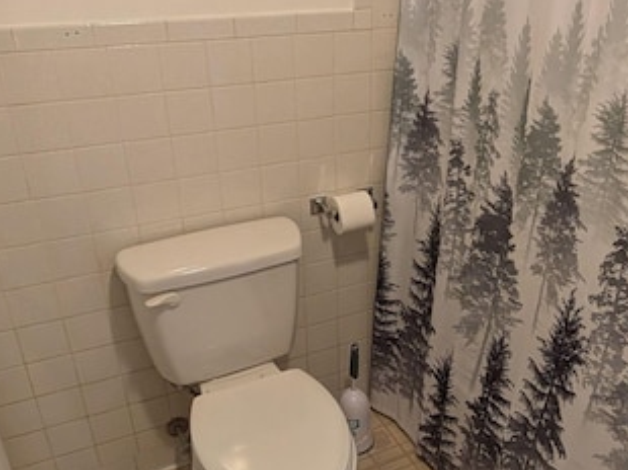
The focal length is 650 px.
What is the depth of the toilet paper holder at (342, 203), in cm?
173.0
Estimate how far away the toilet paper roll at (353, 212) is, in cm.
171.3
